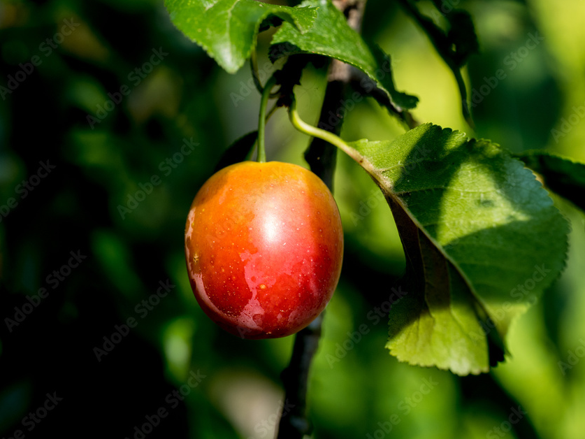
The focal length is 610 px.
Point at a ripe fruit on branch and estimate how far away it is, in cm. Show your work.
Pixel: (263, 248)
Opposite edges: (261, 337), (266, 163)
Apparent size = √((266 − 261)² + (337 − 163)²) = 174 px
Actual size ≈ 3.5 cm
Depth = focal length × actual size ÷ apparent size = 610 × 3.5 ÷ 174 = 12.3 cm
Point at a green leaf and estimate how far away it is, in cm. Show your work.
Pixel: (463, 244)
Opposite edges: (449, 128), (480, 372)
Apparent size = √((480 − 449)² + (372 − 128)²) = 246 px
Actual size ≈ 4.5 cm
Depth = focal length × actual size ÷ apparent size = 610 × 4.5 ÷ 246 = 11.2 cm
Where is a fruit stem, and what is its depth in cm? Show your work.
Pixel: (263, 117)
Opposite edges: (258, 161), (270, 76)
Apparent size = √((270 − 258)² + (161 − 76)²) = 86 px
Actual size ≈ 1.8 cm
Depth = focal length × actual size ÷ apparent size = 610 × 1.8 ÷ 86 = 12.8 cm
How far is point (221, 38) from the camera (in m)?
0.097
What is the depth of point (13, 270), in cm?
19.3
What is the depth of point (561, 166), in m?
0.146
